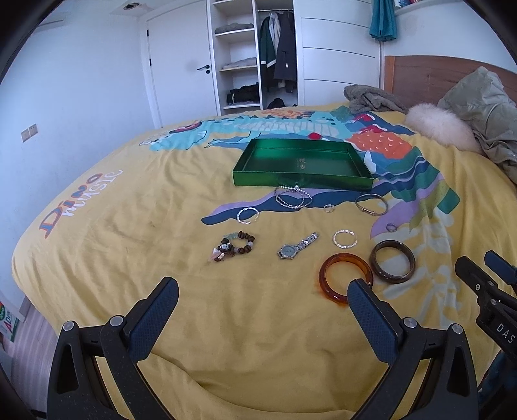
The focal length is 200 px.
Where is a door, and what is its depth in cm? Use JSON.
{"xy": [181, 64], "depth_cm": 167.9}
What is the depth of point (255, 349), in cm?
18.8
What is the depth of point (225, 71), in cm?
151.4
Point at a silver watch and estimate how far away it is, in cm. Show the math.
Position in the image: (295, 249)
Edges: (278, 255), (314, 241)
Apparent span = sqrt((314 - 278)^2 + (255 - 241)^2) = 39 px
Actual span ≈ 5.9 cm
Depth = focal length * actual span / apparent span = 200 * 5.9 / 39 = 30.3 cm
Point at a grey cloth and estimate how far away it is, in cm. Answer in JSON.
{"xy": [371, 97], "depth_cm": 71.5}
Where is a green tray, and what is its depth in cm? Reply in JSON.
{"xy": [258, 181], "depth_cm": 41.1}
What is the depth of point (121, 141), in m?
1.703
